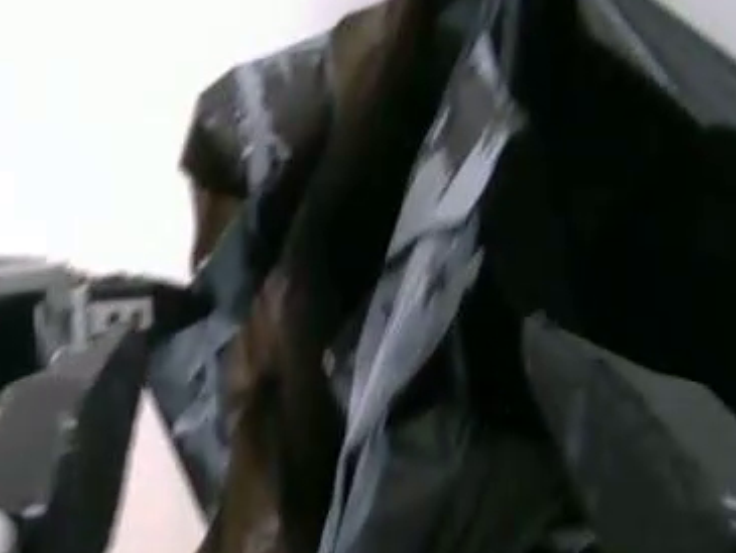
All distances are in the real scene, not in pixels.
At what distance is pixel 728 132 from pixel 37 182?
0.58m

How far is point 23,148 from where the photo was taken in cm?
62.9

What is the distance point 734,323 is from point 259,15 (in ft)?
1.12

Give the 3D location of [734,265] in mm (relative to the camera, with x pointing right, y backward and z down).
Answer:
(176, -351, -3)

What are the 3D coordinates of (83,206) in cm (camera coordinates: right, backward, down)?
(-27.6, -61.1, -5.2)

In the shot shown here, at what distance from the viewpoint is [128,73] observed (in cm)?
55.9

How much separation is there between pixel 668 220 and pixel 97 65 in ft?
1.51

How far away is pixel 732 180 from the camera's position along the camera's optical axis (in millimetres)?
339

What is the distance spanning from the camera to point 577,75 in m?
0.37

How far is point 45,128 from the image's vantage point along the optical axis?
61.2cm

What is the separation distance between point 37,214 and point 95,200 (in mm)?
90

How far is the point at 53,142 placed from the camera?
2.001 feet

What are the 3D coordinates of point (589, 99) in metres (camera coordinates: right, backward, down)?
(0.113, -0.370, -0.067)

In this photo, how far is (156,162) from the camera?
565 millimetres

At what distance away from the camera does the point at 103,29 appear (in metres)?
0.56

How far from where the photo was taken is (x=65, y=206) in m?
0.62

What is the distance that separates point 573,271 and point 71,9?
45.5 centimetres

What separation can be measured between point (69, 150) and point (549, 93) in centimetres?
44.4
